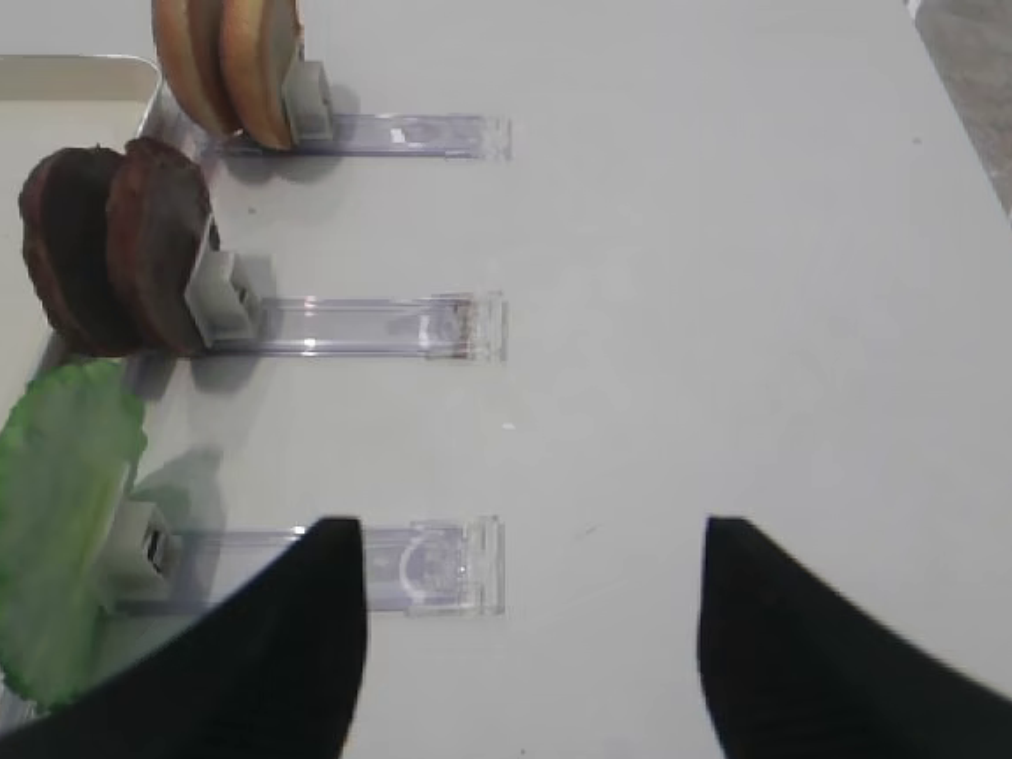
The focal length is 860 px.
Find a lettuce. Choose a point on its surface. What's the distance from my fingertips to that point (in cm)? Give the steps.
Where the fingertips would meet: pixel (531, 571), depth ≈ 12.2 cm
Lettuce: pixel (55, 511), depth ≈ 27.5 cm
Ahead = object depth − fingertip depth = 27.5 − 12.2 = 15.3 cm
Right of the fingertips ≈ -15.2 cm
Down from the fingertips ≈ 1.2 cm
Total distance = √(ahead² + right² + down²) = √(15.3² + (-15.2)² + 1.2²) = 21.6 cm
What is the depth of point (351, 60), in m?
0.547
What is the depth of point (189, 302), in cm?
37.3
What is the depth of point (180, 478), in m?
0.368
